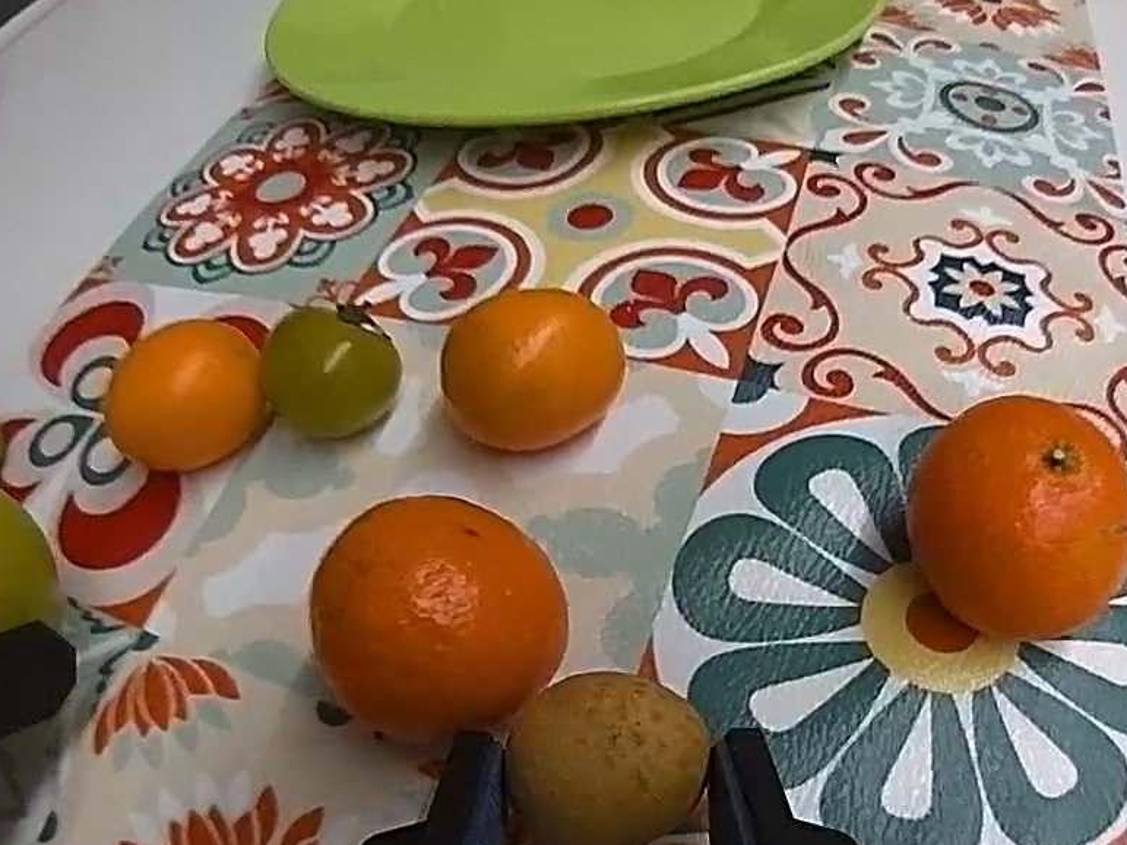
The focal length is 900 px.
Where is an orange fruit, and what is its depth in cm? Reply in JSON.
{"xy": [434, 605], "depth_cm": 12.4}
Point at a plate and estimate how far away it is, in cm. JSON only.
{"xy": [475, 12], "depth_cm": 28.6}
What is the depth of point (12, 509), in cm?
14.0
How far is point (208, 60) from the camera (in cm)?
30.6
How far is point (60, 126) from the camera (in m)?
0.30
